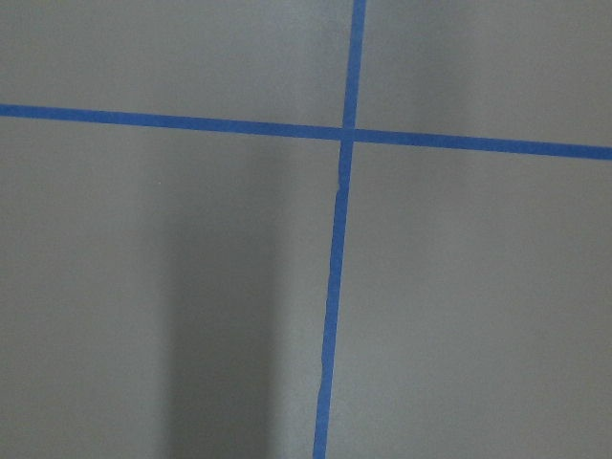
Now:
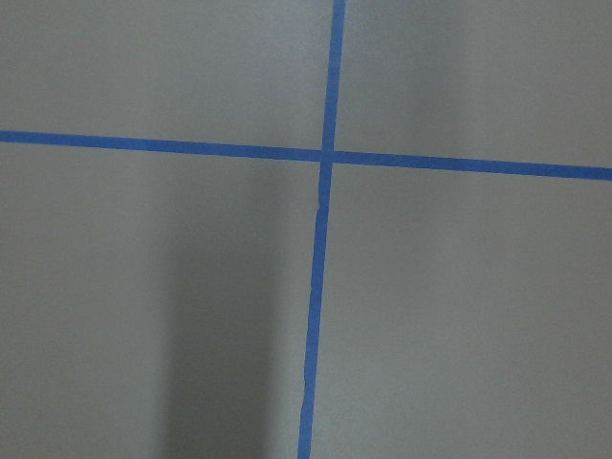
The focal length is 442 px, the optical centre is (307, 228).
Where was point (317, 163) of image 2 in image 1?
[338, 142]
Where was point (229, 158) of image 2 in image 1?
[246, 135]
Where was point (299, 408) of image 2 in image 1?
[316, 393]
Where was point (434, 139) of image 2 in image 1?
[460, 117]
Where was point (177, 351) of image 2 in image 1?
[191, 334]
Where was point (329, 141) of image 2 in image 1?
[350, 118]
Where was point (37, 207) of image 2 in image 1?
[45, 184]
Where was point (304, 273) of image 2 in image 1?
[323, 255]
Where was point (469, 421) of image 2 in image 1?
[489, 407]
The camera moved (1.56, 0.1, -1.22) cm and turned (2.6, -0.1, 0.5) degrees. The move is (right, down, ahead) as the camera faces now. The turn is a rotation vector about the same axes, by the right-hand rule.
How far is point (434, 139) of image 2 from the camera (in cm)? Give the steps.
Same point in image 1: (460, 117)
Lens distortion: small
Without the rotation = (460, 117) rotated by (-2.6, 0.1, -0.5) degrees = (458, 137)
Parallax in x = 458 − 434 = 24 px
Pixels from centre = 458 − 307 = 151 px
Depth = (focal length × move right − pixels from centre × move ahead) / parallax = (442 × 1.56 − 151 × (-1.22)) / 24 = (689.52 − (-184.22)) / 24 = 873.74 / 24 = 36.4 cm
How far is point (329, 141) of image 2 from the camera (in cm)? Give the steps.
Same point in image 1: (350, 118)
Lens distortion: small
Without the rotation = (350, 118) rotated by (-2.6, 0.1, -0.5) degrees = (349, 139)
Parallax in x = 349 − 329 = 20 px
Pixels from centre = 349 − 307 = 42 px
Depth = (focal length × move right − pixels from centre × move ahead) / parallax = (442 × 1.56 − 42 × (-1.22)) / 20 = (689.52 − (-51.24)) / 20 = 740.76 / 20 = 37.0 cm
